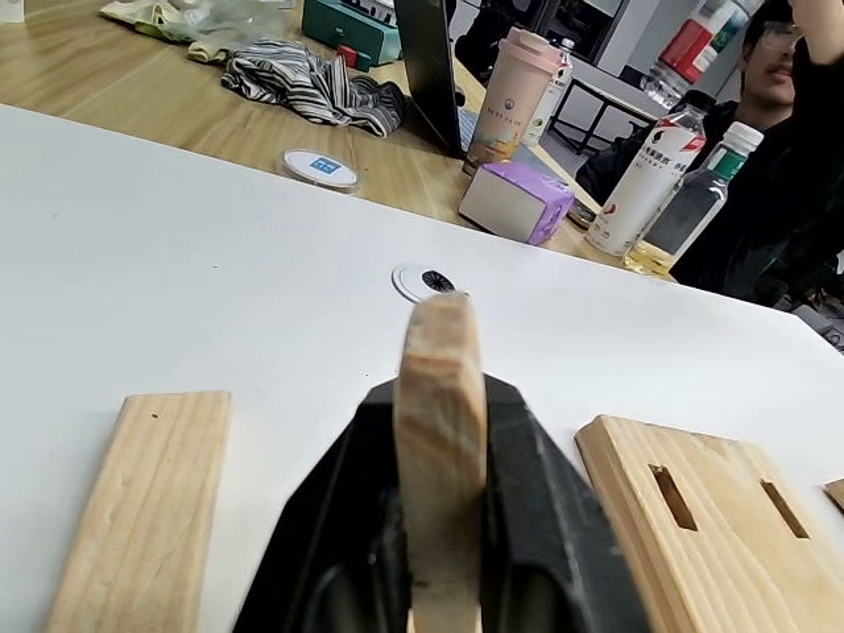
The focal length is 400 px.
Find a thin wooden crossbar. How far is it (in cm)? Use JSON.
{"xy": [442, 358], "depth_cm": 5.7}
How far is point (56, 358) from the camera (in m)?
0.176
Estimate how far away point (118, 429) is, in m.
0.157
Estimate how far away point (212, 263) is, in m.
0.255
